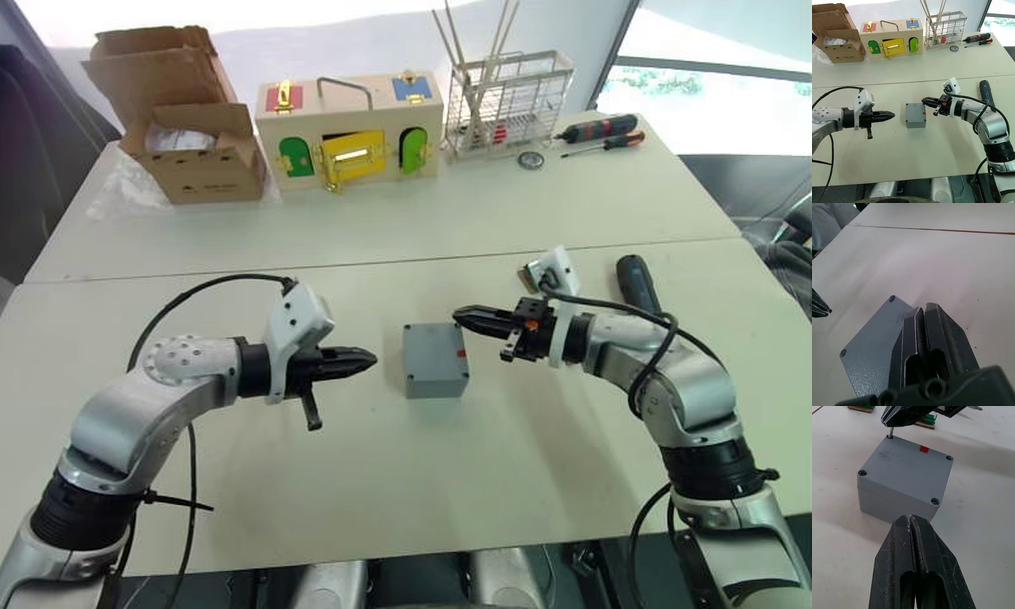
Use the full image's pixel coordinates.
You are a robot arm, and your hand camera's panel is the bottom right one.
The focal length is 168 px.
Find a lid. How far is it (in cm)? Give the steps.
Position in the image: (905, 469)
Endpoints: (869, 458), (945, 487)
Size in the image = √((945 − 869)² + (487 − 458)²) = 81 px
Real size ≈ 7.4 cm
Distance = focal length × real size ÷ size in the image = 168 × 7.4 ÷ 81 = 15.3 cm
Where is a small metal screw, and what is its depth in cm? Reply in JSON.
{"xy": [891, 435], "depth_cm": 17.4}
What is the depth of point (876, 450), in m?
0.160
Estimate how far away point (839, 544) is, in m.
0.162
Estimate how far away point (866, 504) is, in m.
0.168
